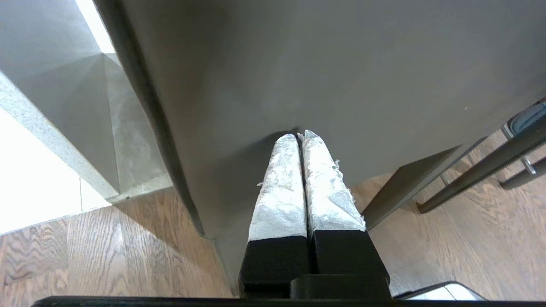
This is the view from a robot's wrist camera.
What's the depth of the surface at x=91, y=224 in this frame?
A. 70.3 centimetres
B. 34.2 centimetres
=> A. 70.3 centimetres
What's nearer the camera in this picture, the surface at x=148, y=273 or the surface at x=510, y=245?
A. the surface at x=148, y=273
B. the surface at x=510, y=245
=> A. the surface at x=148, y=273
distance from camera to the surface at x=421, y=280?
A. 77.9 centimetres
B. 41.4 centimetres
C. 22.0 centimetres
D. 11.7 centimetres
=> A. 77.9 centimetres
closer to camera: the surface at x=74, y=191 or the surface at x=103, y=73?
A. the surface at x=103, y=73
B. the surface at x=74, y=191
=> B. the surface at x=74, y=191
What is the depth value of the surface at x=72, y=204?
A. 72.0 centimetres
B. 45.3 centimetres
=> A. 72.0 centimetres
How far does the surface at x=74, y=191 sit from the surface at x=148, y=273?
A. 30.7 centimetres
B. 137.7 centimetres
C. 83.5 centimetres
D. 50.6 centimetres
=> A. 30.7 centimetres
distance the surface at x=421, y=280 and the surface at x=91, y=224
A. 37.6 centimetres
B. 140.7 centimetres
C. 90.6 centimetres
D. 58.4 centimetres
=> C. 90.6 centimetres
